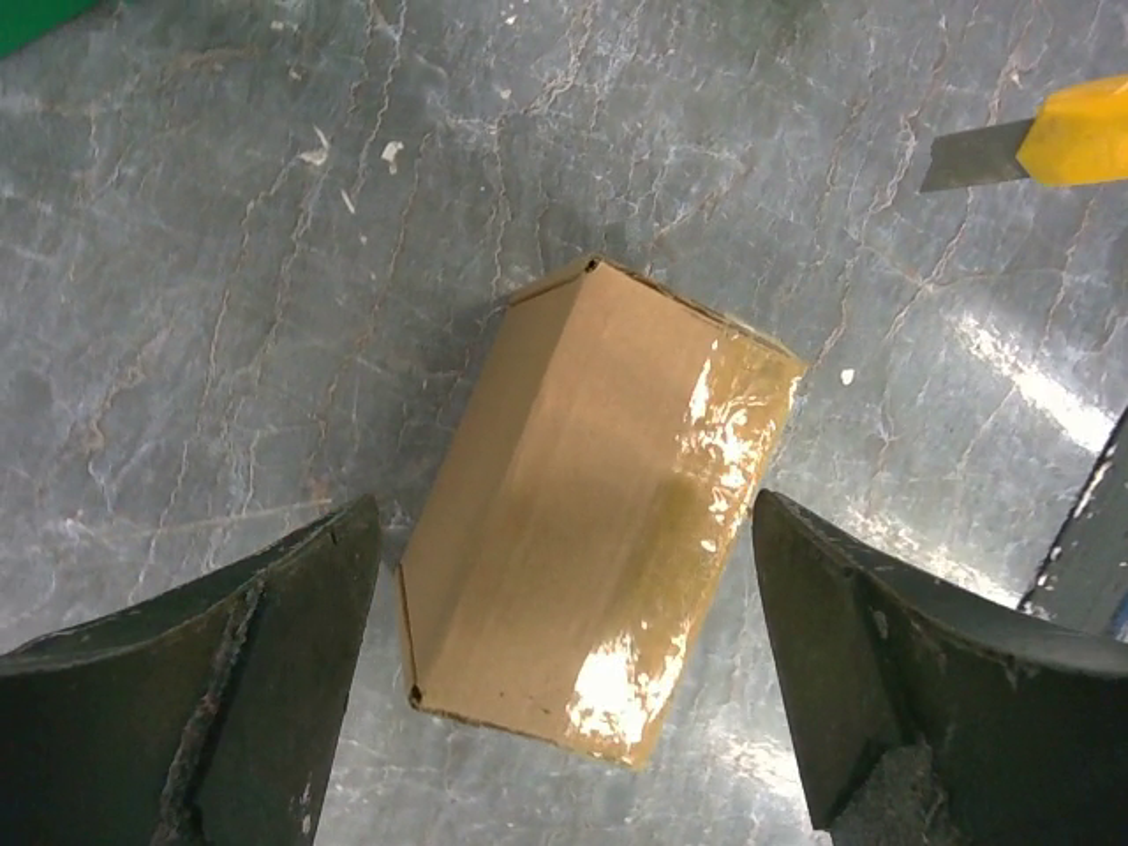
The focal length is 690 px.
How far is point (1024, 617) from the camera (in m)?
0.083
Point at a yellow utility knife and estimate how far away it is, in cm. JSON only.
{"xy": [1076, 145], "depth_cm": 12.0}
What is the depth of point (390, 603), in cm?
25.0
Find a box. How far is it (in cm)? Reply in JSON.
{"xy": [628, 409], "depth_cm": 15.9}
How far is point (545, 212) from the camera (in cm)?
25.3
